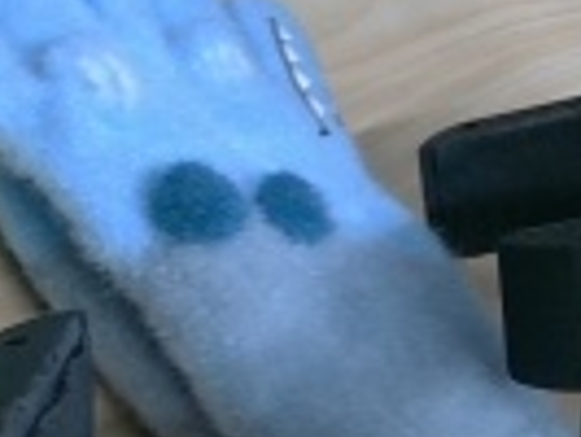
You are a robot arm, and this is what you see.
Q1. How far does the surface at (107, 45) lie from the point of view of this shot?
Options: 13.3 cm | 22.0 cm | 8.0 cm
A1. 13.3 cm

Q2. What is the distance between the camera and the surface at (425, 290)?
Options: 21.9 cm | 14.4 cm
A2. 14.4 cm

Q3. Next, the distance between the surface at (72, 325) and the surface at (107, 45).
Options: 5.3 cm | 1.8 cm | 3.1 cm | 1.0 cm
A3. 5.3 cm

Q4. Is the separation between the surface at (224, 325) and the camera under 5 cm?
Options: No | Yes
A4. No

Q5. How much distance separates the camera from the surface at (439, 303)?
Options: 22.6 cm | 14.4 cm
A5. 14.4 cm

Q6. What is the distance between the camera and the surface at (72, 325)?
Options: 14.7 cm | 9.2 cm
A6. 9.2 cm

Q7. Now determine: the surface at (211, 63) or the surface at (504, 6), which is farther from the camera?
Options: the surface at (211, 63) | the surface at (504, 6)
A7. the surface at (504, 6)

